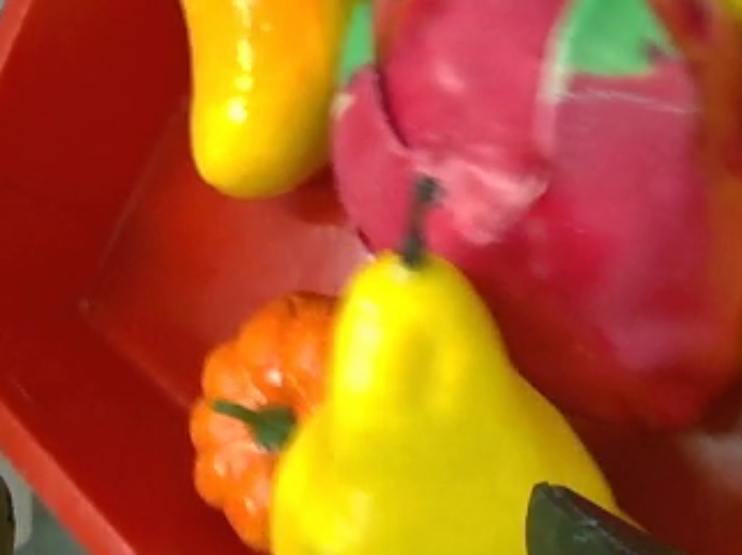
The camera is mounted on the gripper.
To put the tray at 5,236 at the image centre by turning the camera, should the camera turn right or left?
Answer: left
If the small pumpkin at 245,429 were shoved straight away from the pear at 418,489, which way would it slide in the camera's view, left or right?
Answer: left
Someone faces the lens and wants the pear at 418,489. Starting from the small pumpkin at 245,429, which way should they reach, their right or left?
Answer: left
